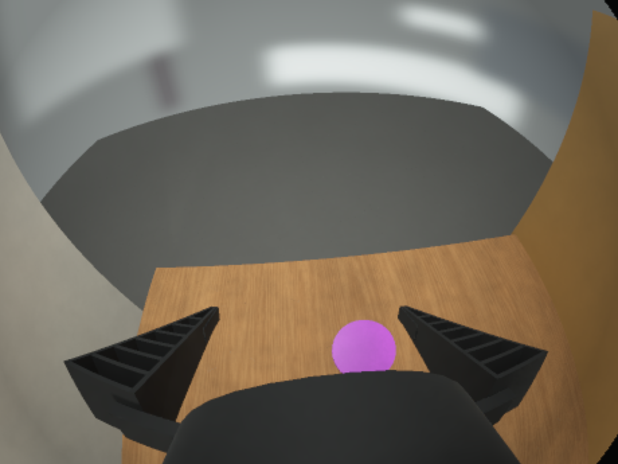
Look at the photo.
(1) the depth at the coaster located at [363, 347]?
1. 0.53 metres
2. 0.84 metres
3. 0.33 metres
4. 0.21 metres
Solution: 3
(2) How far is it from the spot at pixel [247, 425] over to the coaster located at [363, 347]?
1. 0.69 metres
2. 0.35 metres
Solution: 2
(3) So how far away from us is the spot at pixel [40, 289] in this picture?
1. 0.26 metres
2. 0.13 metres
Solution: 1
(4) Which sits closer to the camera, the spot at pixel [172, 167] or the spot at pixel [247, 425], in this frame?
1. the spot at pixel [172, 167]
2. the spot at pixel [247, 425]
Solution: 2
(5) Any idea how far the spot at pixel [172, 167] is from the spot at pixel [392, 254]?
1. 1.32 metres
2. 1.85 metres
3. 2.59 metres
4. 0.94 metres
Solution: 3
